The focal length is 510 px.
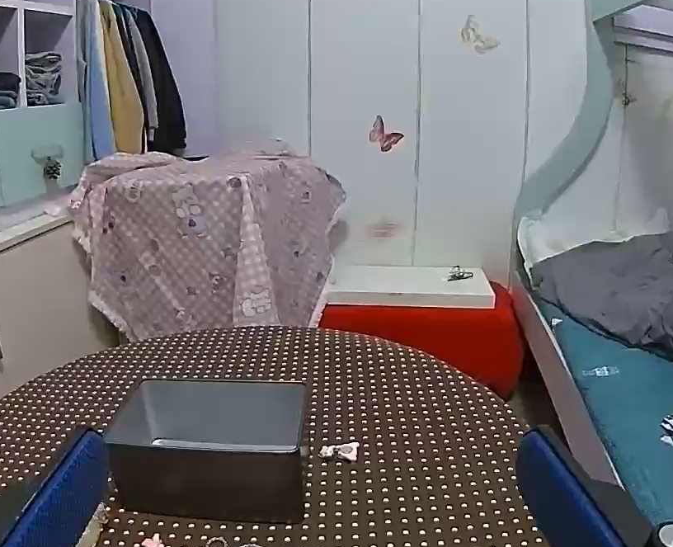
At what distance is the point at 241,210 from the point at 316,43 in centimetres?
87.5

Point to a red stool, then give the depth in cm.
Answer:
(428, 329), 159.7 cm

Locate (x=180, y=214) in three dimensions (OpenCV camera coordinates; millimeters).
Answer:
(-377, -144, 1193)

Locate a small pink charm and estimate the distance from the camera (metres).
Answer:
[339, 450], 0.405 metres

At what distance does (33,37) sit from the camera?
1184mm

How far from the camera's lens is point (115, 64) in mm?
1331

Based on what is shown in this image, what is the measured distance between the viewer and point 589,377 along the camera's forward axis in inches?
40.67

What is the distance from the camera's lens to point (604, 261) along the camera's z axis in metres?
1.43

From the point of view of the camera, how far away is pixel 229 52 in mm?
1733

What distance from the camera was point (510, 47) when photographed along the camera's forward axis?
1.61 meters

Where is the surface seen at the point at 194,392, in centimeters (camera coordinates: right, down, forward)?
(-11.6, 9.7, 39.8)

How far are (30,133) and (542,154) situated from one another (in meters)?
1.64

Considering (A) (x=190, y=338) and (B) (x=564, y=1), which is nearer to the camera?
(A) (x=190, y=338)

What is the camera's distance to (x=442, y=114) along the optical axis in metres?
1.72

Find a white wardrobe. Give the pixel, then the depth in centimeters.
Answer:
(395,40), 166.2 centimeters

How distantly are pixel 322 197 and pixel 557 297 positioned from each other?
0.80 meters

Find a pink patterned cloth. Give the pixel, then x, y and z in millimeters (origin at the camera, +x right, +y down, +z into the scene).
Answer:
[205,247], at (-313, -64, 1199)

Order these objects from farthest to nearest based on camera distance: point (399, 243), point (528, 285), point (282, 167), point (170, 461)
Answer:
1. point (399, 243)
2. point (528, 285)
3. point (282, 167)
4. point (170, 461)

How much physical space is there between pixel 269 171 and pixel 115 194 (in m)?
0.40

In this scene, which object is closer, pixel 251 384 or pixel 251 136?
pixel 251 384

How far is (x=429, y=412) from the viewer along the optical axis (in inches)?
18.41
